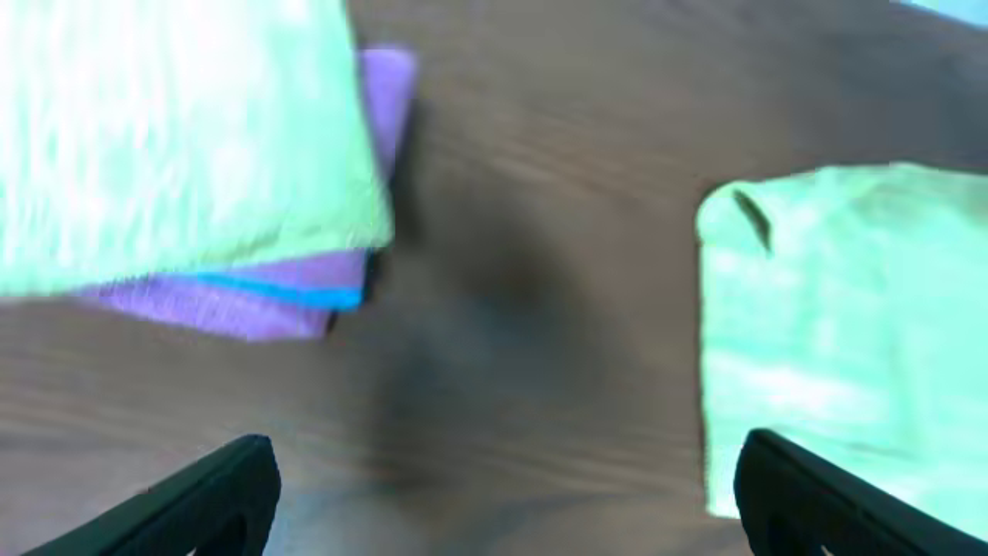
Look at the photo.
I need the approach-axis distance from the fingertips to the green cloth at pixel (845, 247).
~0.275 m

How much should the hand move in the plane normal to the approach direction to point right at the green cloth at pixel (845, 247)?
right by 0.260 m, down by 0.071 m

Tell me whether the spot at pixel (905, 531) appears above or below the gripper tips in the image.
below

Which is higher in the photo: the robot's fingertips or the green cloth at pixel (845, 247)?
the green cloth at pixel (845, 247)

